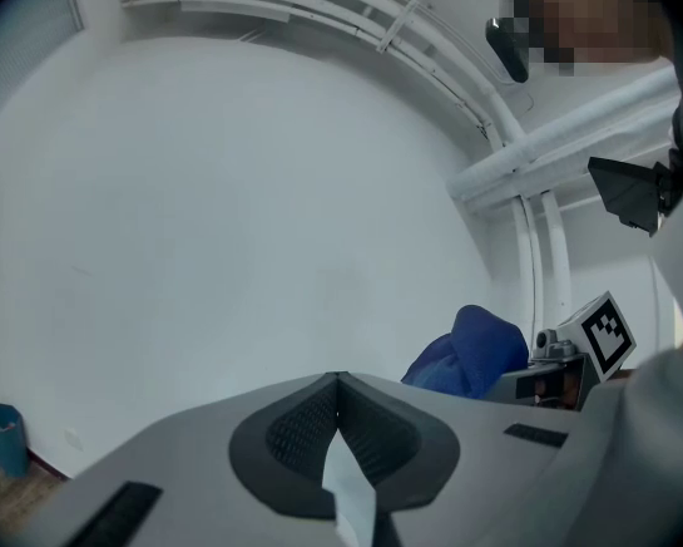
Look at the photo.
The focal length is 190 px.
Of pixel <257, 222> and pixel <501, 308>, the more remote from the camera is pixel <501, 308>.
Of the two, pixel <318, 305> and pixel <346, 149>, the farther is pixel <346, 149>.
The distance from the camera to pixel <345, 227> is 0.698 metres.
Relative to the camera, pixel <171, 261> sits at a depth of 0.445 metres.
